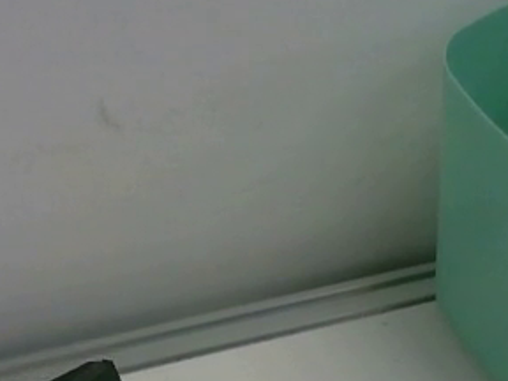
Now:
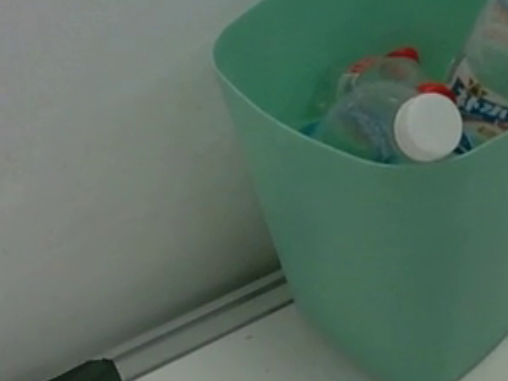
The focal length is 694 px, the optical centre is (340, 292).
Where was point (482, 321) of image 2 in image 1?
out of view
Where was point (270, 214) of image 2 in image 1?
[448, 214]
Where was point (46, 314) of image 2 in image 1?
[199, 259]
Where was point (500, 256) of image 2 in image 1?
out of view
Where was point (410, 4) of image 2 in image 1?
out of view
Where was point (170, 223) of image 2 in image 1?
[334, 198]
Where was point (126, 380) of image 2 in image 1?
[259, 337]
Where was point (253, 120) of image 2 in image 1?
[472, 124]
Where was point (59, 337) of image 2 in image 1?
[203, 282]
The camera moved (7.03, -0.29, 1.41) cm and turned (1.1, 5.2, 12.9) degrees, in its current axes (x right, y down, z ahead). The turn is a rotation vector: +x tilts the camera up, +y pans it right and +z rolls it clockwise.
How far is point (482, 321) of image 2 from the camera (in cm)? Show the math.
Same point in image 1: out of view, so can't triangulate
Estimated depth ≈ 51.4 cm
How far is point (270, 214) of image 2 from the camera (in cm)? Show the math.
Same point in image 1: (448, 214)
Lens distortion: small
With the camera's turn undone = (448, 214) rotated by (-1.1, -5.2, -12.9) degrees = (366, 213)
Disparity in x = 366 - 270 = 96 px
Pixels from centre = 366 - 340 = 26 px
Depth = (focal length · move right - pixels from centre · move ahead) / disparity = (694 · 7.03 - 26 · 1.41) / 96 = (4878.82 - 36.66) / 96 = 4842.16 / 96 = 50.4 cm
